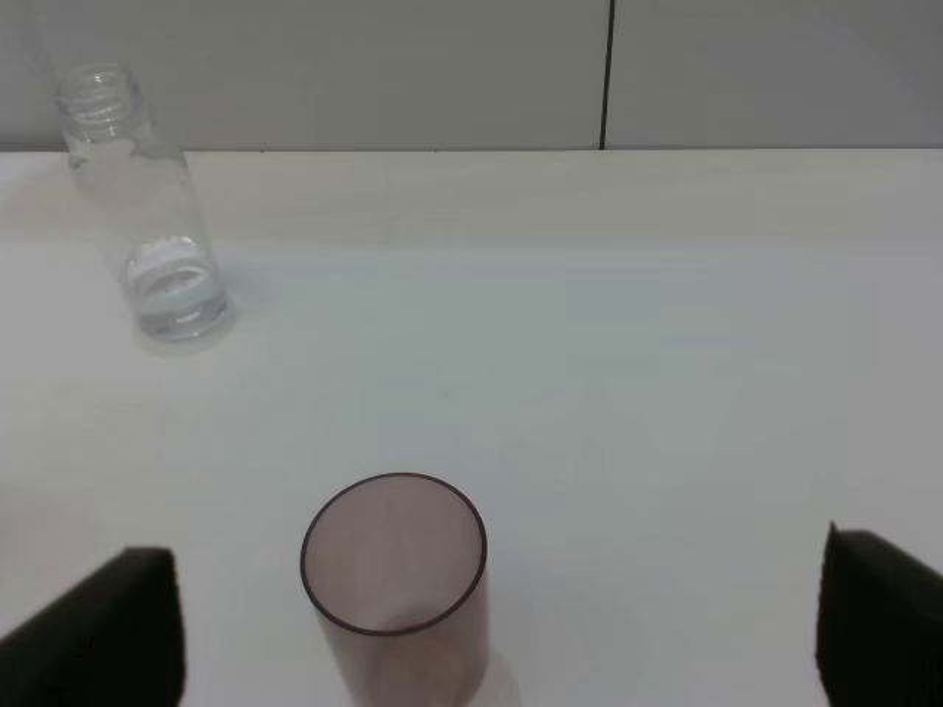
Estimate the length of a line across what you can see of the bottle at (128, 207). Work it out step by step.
Real size ≈ 5.9 cm
Opposite edges: (93, 221), (193, 183)
Apparent size = √((193 - 93)² + (221 - 183)²) = 107 px
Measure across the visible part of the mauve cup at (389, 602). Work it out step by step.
Real size ≈ 6.0 cm
Opposite edges: (319, 616), (487, 583)
Apparent size = √((487 - 319)² + (616 - 583)²) = 171 px
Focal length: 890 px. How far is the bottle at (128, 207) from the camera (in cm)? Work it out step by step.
Distance = focal length · real size / apparent size = 890 · 5.9 / 107 = 49.1 cm
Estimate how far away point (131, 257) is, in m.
0.517
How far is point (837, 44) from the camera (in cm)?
66.0
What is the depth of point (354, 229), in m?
0.643
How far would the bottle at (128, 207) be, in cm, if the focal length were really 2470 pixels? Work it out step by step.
Distance = focal length · real size / apparent size = 2470 · 5.9 / 107 = 136.2 cm
